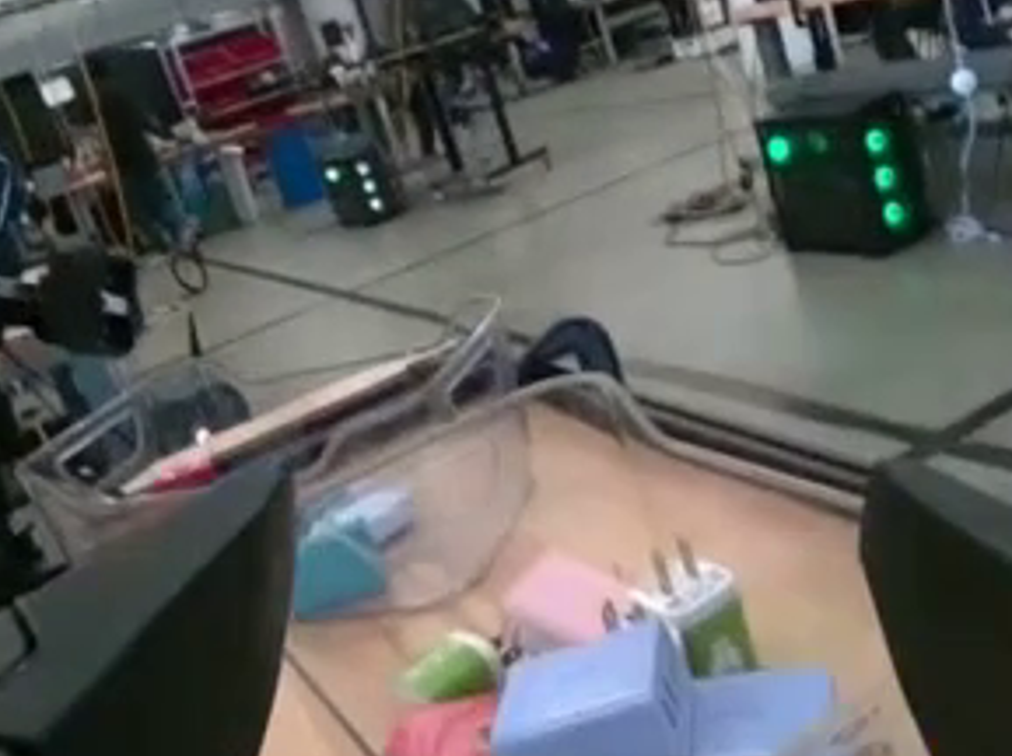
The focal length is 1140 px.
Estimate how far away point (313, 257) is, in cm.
540.3
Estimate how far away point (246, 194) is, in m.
5.447
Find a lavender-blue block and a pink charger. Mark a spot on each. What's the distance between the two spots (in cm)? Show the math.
Lavender-blue block: pixel (597, 705), depth: about 34.2 cm
Pink charger: pixel (565, 593), depth: about 43.7 cm
Gap in the image plane: about 1.1 cm
Depth gap = 43.7 - 34.2 = 9.5 cm
Straight-line distance = sqrt(gap in the image plane^2 + depth gap^2) = sqrt(1.1^2 + 9.5^2) = 9.6 cm
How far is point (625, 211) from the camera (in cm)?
509.9
